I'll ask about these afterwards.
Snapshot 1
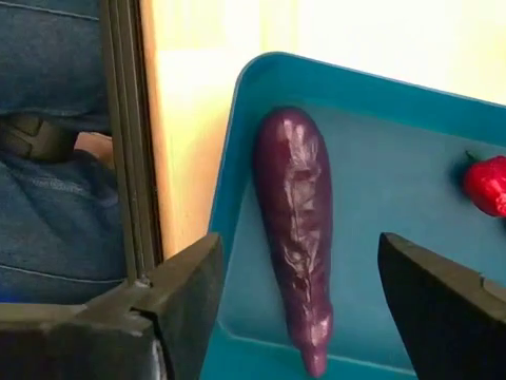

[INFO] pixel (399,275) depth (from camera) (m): 0.092
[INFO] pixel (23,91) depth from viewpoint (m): 0.374
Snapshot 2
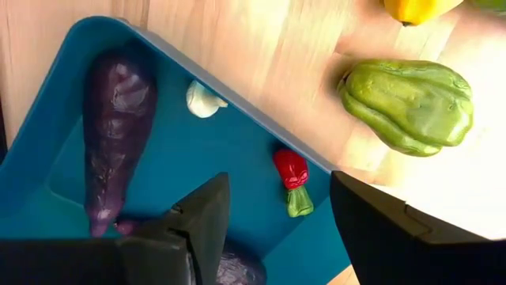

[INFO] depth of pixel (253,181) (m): 0.257
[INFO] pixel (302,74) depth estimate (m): 0.215
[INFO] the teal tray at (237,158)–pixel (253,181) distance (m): 0.031
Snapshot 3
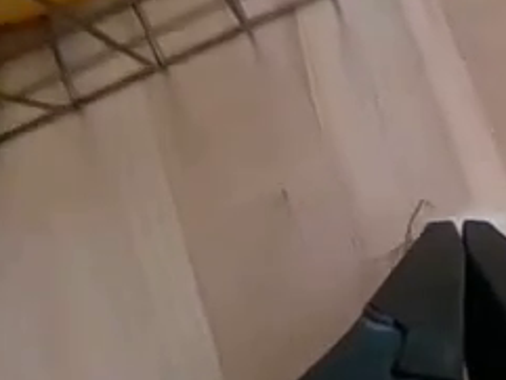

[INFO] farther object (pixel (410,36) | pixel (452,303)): pixel (410,36)
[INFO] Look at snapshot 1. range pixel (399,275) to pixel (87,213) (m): 0.373
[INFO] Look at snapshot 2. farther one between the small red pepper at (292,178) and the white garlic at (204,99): small red pepper
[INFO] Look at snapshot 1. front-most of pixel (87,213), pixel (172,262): pixel (172,262)
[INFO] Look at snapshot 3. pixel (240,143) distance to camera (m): 0.212
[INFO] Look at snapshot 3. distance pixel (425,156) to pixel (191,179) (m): 0.070
